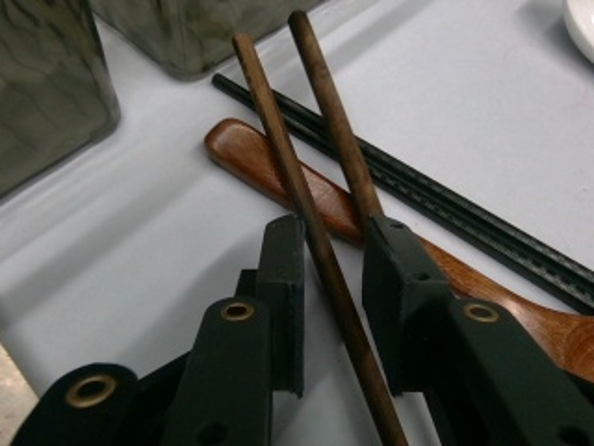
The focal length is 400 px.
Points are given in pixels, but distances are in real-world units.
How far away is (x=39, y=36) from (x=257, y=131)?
0.06 meters

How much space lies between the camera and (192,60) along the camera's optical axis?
0.453ft

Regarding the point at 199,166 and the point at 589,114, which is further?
the point at 589,114

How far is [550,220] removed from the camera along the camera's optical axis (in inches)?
5.59

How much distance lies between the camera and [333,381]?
4.18 inches

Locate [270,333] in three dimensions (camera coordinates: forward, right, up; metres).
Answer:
(0.063, -0.004, -0.017)

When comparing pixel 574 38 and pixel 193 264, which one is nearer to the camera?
pixel 193 264

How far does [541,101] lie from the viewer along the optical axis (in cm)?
17.1

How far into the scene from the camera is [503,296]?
0.362 ft

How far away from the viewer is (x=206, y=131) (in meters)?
0.14

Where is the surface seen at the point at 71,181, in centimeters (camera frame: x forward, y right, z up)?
(12.1, -6.8, 1.3)

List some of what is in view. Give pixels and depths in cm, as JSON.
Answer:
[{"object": "wooden spoon", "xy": [555, 314], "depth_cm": 11.1}]

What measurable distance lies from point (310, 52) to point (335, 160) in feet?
0.12

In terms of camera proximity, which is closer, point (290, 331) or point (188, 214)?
point (290, 331)

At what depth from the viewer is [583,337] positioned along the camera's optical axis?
0.11m

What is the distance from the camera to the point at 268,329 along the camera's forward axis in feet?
0.21
